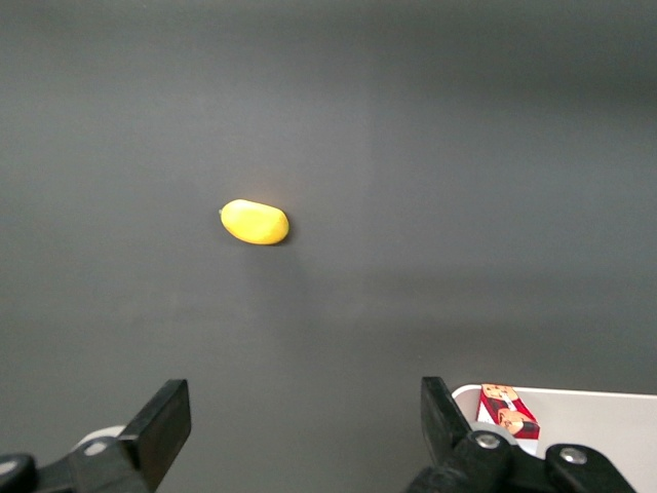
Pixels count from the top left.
Q1. What distance is pixel (242, 412) from the camera at?
A) 876 mm
B) 238 mm
C) 367 mm
D) 567 mm
A1. D) 567 mm

Q2. What's the depth of pixel (262, 254) in this frame?
A) 530 mm
B) 4775 mm
C) 2295 mm
D) 1103 mm
A2. A) 530 mm

Q3. Depth-wise, pixel (169, 440) or pixel (81, 409): which comes first?
A) pixel (81, 409)
B) pixel (169, 440)
A3. B) pixel (169, 440)

Q4. From this vantage point, how far off is pixel (487, 109)?
A) 957 mm
B) 496 mm
A4. B) 496 mm

Q5. Give the 3D distance separating pixel (242, 412) and pixel (81, 409).
A) 381 mm
B) 234 mm
A5. B) 234 mm

Q6. Could you estimate how far pixel (445, 352) is from the camera?
A) 303 mm
B) 547 mm
C) 989 mm
A6. B) 547 mm

Q7. What's the distance to pixel (55, 105) from the camera position?
A) 60 mm
B) 122 mm
C) 247 mm
D) 501 mm
A7. D) 501 mm

Q8. If you measured straight from pixel (262, 254) to pixel (445, 352) with a ruler, what would you get?
A) 145 mm
B) 74 mm
C) 284 mm
D) 555 mm
A8. C) 284 mm

